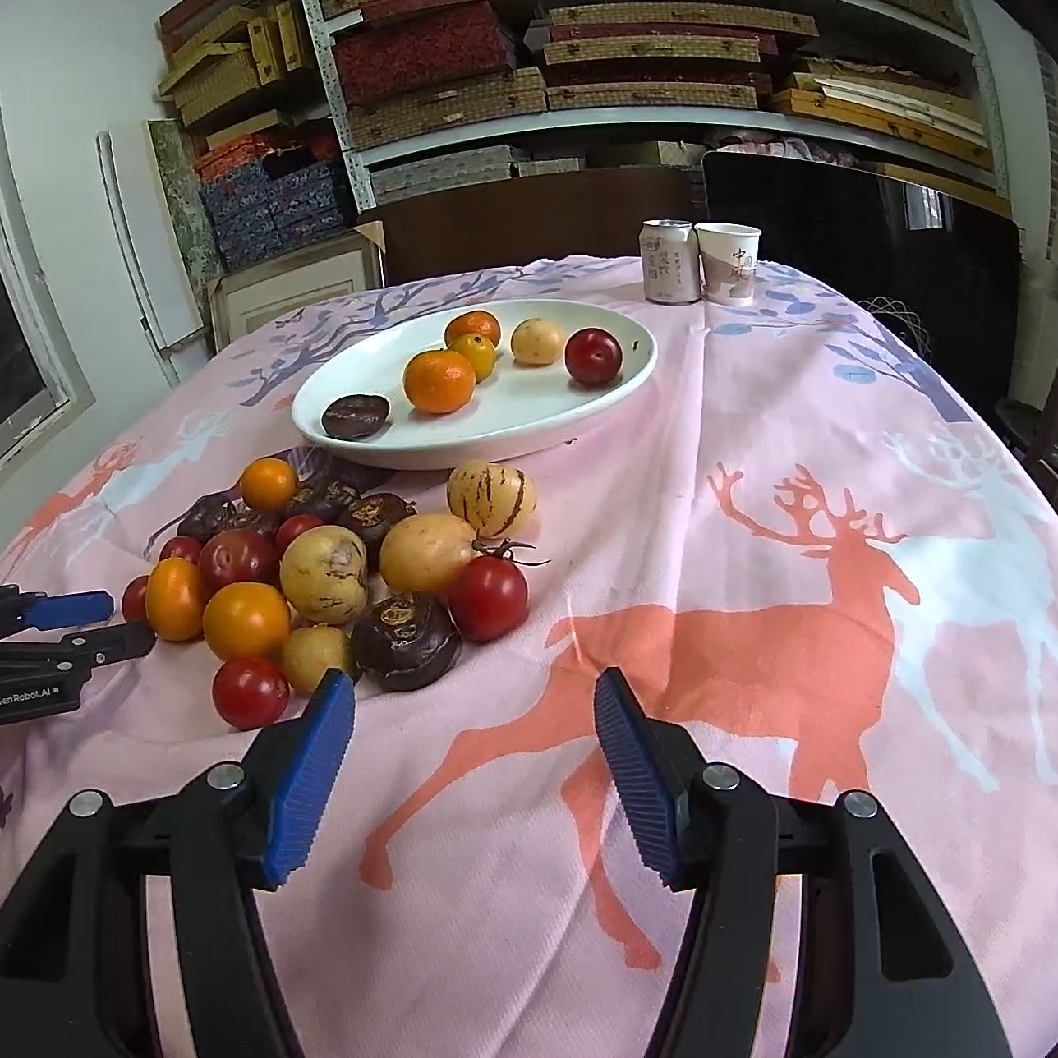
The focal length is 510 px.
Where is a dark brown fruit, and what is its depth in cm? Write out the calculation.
Position in the image: (407, 644)
Edges: (359, 666), (452, 620)
Size in pixels = sqrt((452 - 359)^2 + (666 - 620)^2) = 104 px
True size ≈ 3.8 cm
Distance from the camera = focal length * true size / size in pixels = 510 * 3.8 / 104 = 18.6 cm
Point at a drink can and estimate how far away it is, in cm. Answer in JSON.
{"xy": [671, 269], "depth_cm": 43.9}
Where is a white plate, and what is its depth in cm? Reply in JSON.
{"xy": [507, 403], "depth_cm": 32.8}
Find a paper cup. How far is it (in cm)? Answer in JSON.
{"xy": [730, 247], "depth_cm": 39.3}
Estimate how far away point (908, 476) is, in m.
0.203
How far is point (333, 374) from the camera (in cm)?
37.9
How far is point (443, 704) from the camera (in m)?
0.171
